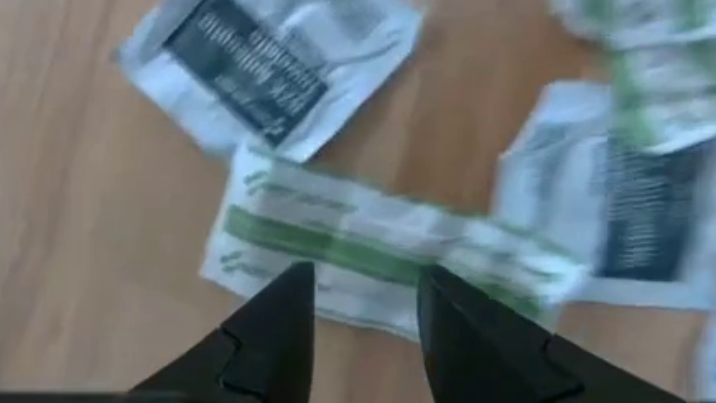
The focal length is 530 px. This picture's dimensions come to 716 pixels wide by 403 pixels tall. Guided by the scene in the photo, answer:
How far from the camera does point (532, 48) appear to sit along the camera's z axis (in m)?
0.125

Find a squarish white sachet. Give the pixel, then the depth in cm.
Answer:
(269,30), 12.1 cm

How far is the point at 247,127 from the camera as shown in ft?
0.402

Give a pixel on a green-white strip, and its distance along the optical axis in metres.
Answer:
(385, 240), 0.127 metres

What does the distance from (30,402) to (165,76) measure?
10.0 centimetres

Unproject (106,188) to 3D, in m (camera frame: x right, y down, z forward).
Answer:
(-0.061, -0.003, 0.126)

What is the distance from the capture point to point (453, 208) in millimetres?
128

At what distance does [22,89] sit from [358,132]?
0.082m

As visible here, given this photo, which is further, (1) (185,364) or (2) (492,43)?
(2) (492,43)

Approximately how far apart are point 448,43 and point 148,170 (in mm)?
77

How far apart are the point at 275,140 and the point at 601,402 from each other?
0.086 meters

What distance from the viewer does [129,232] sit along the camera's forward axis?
127mm

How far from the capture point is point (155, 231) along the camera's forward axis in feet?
0.417

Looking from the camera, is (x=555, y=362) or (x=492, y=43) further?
(x=492, y=43)

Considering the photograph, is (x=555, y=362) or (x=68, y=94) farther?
(x=68, y=94)

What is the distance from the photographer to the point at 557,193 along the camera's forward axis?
0.126m

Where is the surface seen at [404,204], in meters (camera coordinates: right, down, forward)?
(0.010, 0.001, 0.126)

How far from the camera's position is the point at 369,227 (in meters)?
0.126

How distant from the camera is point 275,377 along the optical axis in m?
0.064
